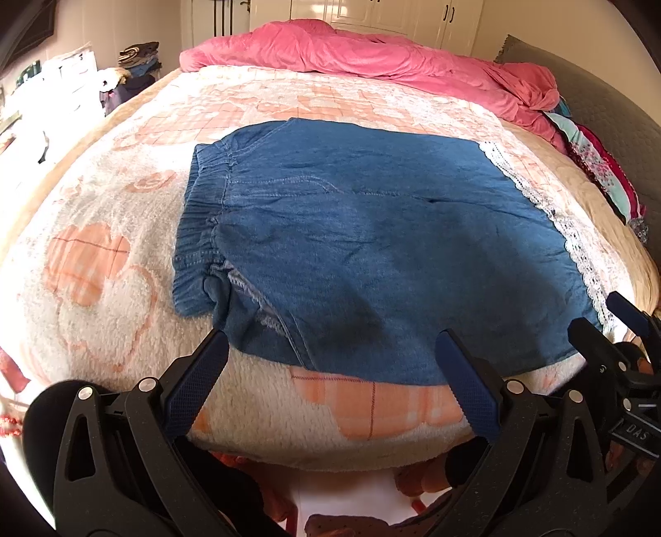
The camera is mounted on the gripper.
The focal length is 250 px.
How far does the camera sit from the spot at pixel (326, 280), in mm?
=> 163
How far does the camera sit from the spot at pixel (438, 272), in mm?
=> 191
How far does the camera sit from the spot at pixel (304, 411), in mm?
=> 142
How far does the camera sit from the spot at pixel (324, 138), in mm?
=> 279
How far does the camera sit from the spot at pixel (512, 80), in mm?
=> 703
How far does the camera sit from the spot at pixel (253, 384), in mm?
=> 143
